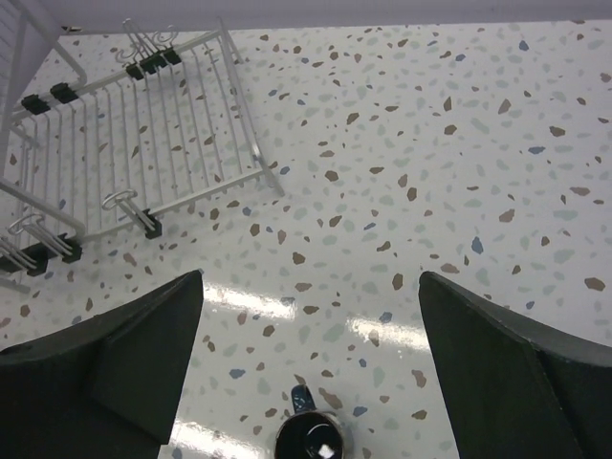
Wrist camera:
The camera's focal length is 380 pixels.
From the viewpoint of this photo, the spot at [275, 54] is 654 mm away.
Comparing the spot at [276, 444] with the spot at [546, 53], the nearer to the camera is the spot at [276, 444].
The distance from the camera to the spot at [169, 42] is 736 mm.
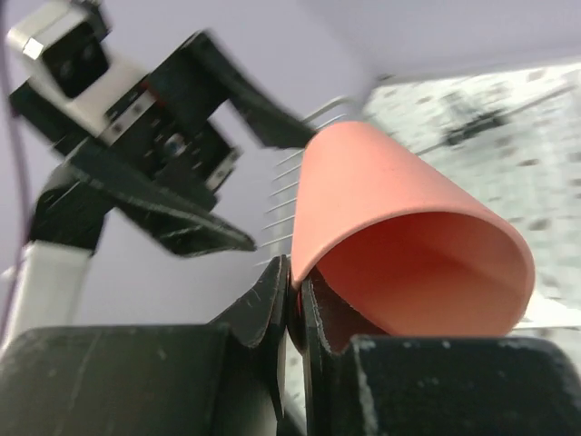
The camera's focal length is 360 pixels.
From the viewpoint of this photo, the spot at [323, 288] is 107 mm away.
Comparing the spot at [395, 200] with the spot at [326, 312], the nearer to the camera is the spot at [326, 312].
The distance from the camera to the spot at [561, 113] is 506 mm.
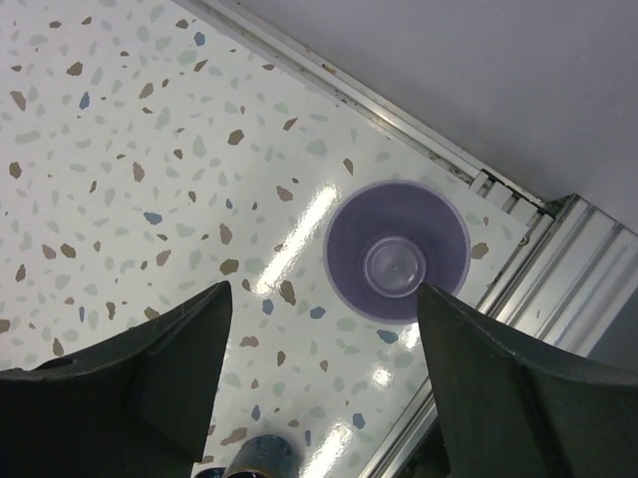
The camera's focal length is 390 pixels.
From the viewpoint of this photo, the spot at [347, 389] is 392 mm away.
Comparing the spot at [600, 425] with the spot at [325, 180], the nearer to the camera is the spot at [600, 425].
The distance from the camera to the spot at [167, 92] is 423 mm.
